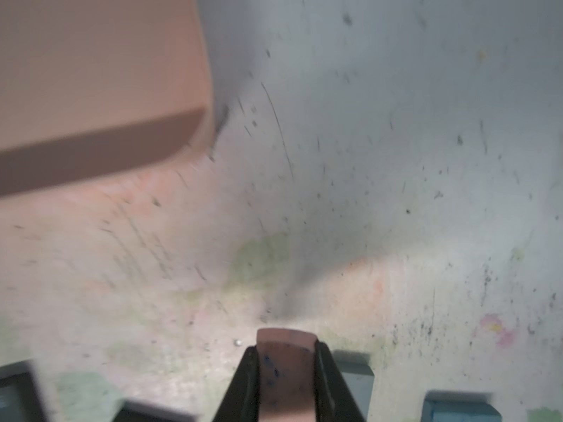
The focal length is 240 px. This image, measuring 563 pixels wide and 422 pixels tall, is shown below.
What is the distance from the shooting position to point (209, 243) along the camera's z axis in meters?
0.136

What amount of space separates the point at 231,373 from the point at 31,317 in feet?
0.380

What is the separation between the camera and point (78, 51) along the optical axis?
126mm

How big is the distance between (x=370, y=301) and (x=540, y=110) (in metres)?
0.151

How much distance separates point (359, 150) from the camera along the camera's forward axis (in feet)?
0.460

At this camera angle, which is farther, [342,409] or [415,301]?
[415,301]

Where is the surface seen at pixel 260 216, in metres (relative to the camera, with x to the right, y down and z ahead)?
(-0.012, 0.003, 0.137)

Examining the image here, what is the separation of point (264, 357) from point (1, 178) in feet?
0.535

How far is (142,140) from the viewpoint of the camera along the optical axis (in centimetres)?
13.1

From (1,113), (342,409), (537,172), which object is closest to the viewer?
(342,409)

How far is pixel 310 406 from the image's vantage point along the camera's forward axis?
80 millimetres

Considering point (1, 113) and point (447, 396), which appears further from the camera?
point (447, 396)

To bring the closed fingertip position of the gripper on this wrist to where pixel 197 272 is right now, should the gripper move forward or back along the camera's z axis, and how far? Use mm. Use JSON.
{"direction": "forward", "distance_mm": 42}

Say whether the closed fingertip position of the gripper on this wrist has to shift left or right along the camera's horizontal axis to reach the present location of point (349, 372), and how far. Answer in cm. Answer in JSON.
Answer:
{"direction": "right", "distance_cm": 4.1}

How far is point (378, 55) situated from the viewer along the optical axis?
0.139 metres

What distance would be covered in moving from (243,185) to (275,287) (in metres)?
0.058

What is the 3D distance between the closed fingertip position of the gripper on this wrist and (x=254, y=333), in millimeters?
51

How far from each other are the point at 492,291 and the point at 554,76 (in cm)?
12.8

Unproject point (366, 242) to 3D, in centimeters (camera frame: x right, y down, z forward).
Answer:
(5.1, 1.8, 14.3)

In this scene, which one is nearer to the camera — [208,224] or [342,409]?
[342,409]

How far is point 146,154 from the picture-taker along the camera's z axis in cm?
13.1

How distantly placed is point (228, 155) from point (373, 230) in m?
0.095

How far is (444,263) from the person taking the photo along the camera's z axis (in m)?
0.147

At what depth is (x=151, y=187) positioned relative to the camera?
0.132 m

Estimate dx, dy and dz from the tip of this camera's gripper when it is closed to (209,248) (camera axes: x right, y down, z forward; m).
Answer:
(-0.041, -0.033, 0.042)

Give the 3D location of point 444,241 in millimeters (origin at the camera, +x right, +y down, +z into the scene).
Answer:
(100, 18, 146)

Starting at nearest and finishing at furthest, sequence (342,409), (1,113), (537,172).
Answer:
1. (342,409)
2. (1,113)
3. (537,172)
